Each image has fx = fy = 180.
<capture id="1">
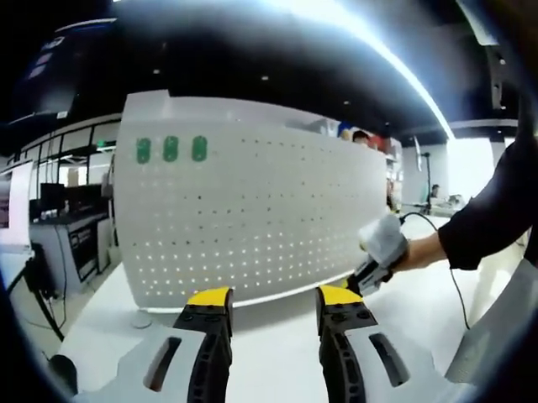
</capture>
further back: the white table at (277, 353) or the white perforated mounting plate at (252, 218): The white perforated mounting plate.
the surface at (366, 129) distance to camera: 3702 mm.
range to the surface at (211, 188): 294 mm.
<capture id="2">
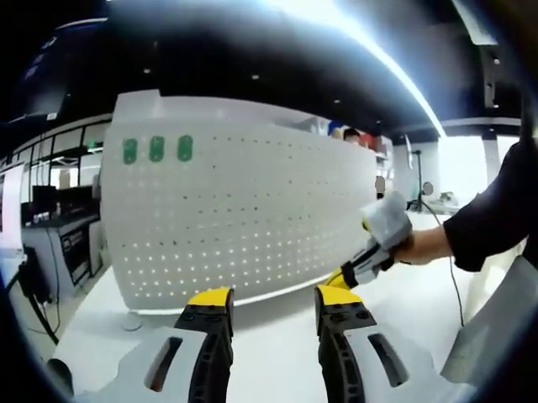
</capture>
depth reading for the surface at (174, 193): 267 mm.
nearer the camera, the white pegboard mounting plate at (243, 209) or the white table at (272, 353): The white table.
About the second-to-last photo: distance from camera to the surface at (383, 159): 492 mm.
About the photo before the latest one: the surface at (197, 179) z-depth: 284 mm.
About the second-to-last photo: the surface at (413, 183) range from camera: 3998 mm.
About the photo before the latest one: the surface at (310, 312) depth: 309 mm.
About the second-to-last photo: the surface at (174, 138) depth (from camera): 258 mm.
